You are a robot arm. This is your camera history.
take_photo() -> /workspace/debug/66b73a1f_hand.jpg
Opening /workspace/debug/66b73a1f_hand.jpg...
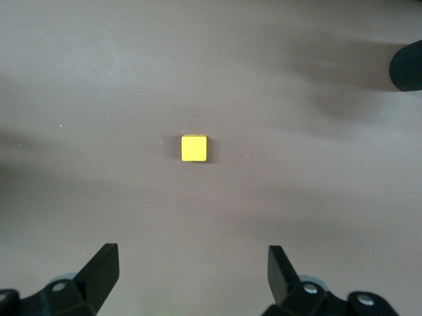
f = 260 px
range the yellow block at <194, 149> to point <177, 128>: 7.3 centimeters.
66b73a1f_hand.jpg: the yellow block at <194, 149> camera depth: 51.4 centimeters.
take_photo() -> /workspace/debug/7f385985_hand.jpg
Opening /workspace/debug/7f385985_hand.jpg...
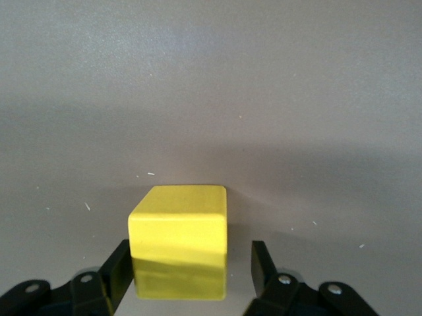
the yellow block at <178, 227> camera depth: 12.6 centimeters.
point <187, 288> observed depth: 13.3 centimeters.
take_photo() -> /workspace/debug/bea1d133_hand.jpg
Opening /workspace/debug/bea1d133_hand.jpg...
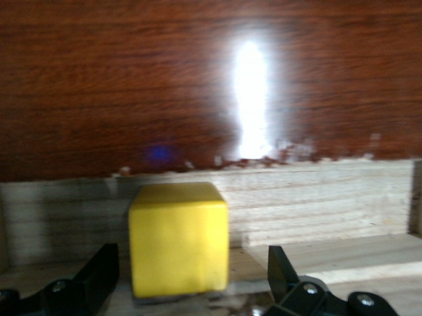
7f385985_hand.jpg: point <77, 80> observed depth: 16.2 centimeters.
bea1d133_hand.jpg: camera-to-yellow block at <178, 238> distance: 12.2 centimeters.
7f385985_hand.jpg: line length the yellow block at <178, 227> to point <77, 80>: 11.5 centimeters.
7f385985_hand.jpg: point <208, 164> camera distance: 16.8 centimeters.
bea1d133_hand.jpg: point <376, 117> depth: 9.5 centimeters.
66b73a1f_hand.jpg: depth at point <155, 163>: 57.0 centimeters.
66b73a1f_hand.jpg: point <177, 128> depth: 55.6 centimeters.
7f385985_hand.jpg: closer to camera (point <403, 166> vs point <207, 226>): Point <207, 226>.
